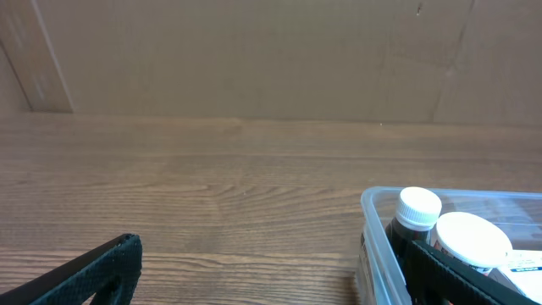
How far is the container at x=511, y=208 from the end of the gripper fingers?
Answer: 10.5in
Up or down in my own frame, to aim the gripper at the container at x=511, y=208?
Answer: down
